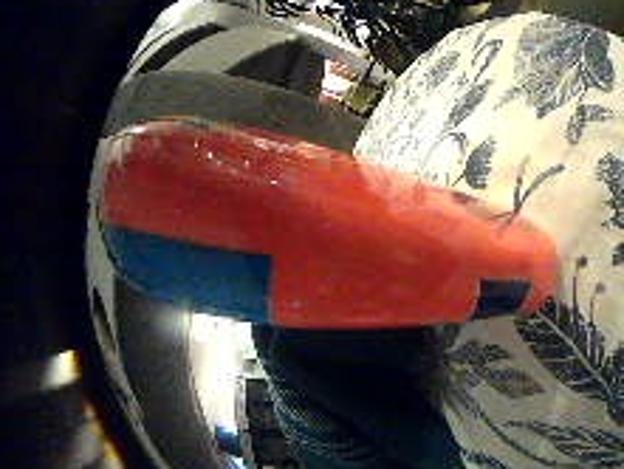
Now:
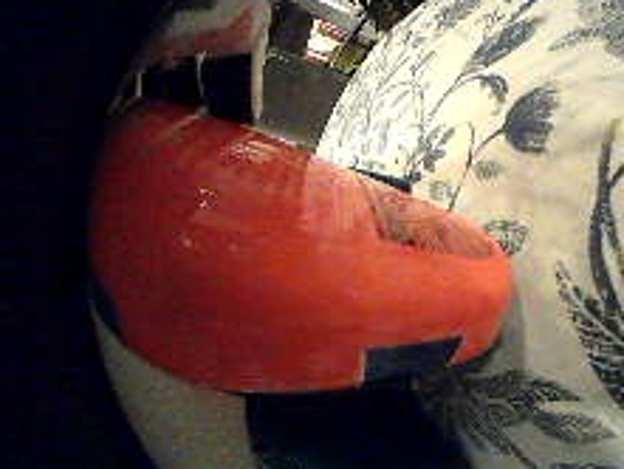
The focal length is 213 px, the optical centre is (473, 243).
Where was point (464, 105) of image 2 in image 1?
[443, 156]
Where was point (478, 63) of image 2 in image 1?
[451, 123]
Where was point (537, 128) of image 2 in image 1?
[482, 171]
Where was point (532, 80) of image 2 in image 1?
[481, 135]
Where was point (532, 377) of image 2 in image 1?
[483, 343]
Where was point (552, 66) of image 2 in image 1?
[493, 122]
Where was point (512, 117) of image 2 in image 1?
[469, 164]
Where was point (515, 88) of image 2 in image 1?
[471, 142]
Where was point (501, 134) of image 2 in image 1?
[463, 177]
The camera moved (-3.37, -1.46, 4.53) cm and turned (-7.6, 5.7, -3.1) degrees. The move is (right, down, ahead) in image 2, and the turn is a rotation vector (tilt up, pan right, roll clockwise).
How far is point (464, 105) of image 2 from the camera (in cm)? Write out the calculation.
In image 1: (443, 156)
Lens distortion: too large to triangulate
Depth by eye ≈ 12.1 cm
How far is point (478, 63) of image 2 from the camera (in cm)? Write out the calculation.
In image 1: (451, 123)
Lens distortion: too large to triangulate
Depth by eye ≈ 11.8 cm
